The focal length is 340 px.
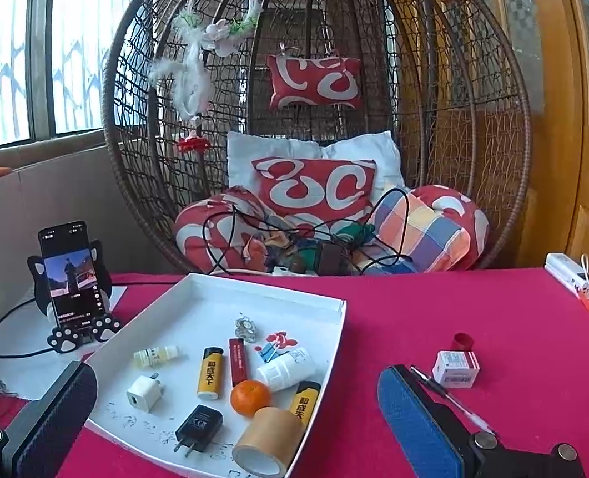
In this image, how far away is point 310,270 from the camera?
66.7 cm

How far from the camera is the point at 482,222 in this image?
25.81 inches

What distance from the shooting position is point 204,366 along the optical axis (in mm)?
364

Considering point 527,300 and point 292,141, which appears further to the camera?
point 292,141

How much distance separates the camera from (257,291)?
503mm

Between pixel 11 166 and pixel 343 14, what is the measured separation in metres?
1.06

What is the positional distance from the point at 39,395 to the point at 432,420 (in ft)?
1.36

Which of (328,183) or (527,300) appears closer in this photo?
(527,300)

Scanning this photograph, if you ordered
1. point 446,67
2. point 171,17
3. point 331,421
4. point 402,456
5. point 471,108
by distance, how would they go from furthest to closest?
point 446,67
point 471,108
point 171,17
point 331,421
point 402,456

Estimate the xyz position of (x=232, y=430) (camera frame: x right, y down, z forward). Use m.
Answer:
(-0.056, 0.187, 0.293)

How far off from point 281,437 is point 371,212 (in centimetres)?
81.6

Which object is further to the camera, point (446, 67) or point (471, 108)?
point (446, 67)

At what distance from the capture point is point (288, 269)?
651mm

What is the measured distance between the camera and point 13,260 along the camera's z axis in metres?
0.45

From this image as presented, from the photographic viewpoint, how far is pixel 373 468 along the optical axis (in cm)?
26.0

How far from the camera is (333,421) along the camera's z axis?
315mm

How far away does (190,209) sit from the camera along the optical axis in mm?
685

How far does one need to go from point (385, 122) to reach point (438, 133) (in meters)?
0.21

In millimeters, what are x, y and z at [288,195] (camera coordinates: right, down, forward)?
(-16, -125, 979)

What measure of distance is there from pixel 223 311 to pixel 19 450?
1.495 feet

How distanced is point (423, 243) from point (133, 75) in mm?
746

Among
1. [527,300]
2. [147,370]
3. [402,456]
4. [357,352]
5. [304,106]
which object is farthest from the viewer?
[304,106]

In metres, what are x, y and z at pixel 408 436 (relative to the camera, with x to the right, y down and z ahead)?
(0.037, 0.057, 0.086)
